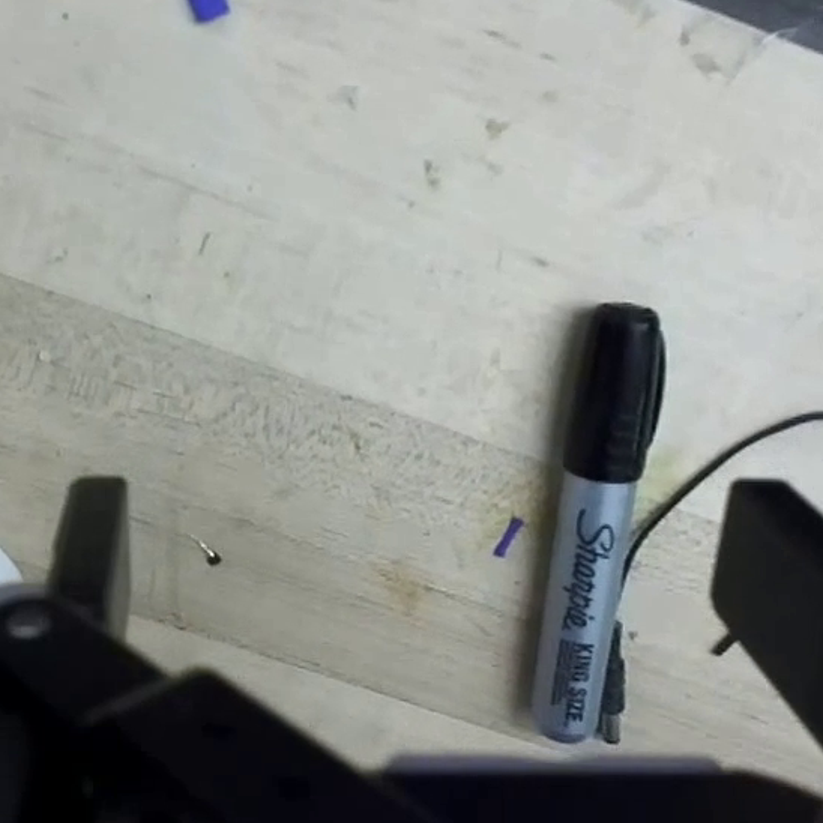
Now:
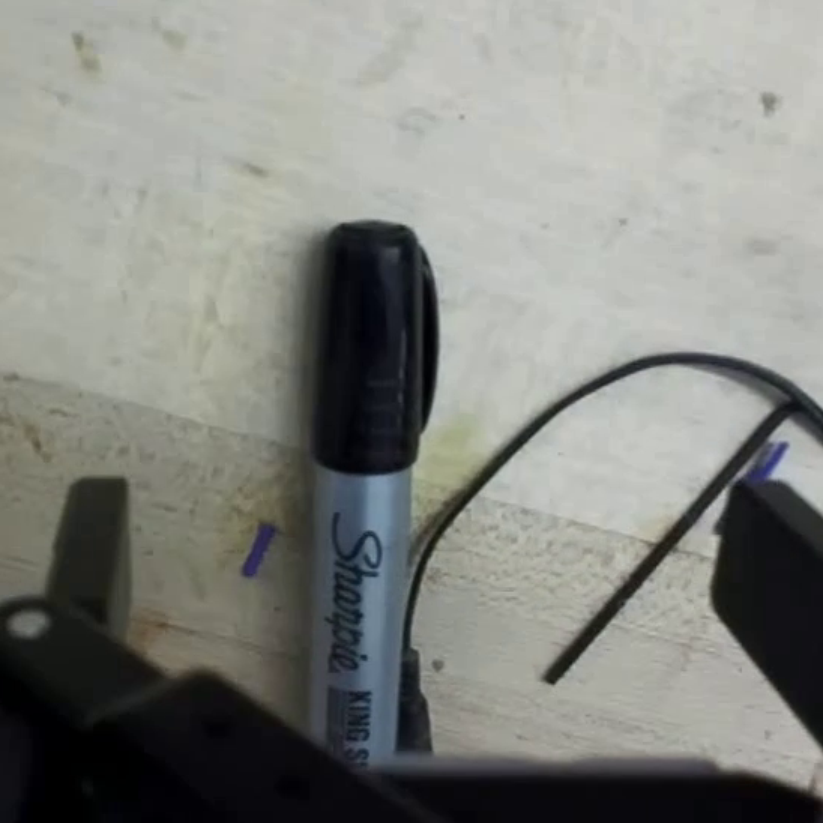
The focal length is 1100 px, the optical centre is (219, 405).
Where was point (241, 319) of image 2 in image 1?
[516, 366]
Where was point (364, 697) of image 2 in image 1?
[587, 648]
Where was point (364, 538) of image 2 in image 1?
[601, 529]
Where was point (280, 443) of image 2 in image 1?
[533, 458]
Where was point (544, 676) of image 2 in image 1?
[712, 649]
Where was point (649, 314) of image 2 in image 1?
[813, 382]
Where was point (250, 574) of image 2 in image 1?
[499, 554]
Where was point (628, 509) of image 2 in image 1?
hidden
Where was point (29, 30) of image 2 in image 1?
[395, 157]
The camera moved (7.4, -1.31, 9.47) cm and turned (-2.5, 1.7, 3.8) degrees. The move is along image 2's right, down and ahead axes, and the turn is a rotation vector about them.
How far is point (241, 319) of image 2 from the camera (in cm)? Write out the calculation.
Match in image 1: (516, 366)
Lens distortion: small
With the camera's turn undone = (516, 366) rotated by (2.5, -1.7, -3.8) degrees = (477, 300)
Disparity in x = 477 - 241 = 236 px
Pixels from centre = 477 - 219 = 258 px
Depth = (focal length * move right - pixels from centre * move ahead) / disparity = (1100 * 7.4 - 258 * 9.47) / 236 = (8140 - 2443.26) / 236 = 5696.74 / 236 = 24.1 cm
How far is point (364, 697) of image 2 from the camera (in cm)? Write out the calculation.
Match in image 1: (587, 648)
Lens distortion: small
With the camera's turn undone = (587, 648) rotated by (2.5, -1.7, -3.8) degrees = (562, 573)
Disparity in x = 562 - 364 = 198 px
Pixels from centre = 562 - 219 = 343 px
Depth = (focal length * move right - pixels from centre * move ahead) / disparity = (1100 * 7.4 - 343 * 9.47) / 198 = (8140 - 3248.21) / 198 = 4891.79 / 198 = 24.7 cm
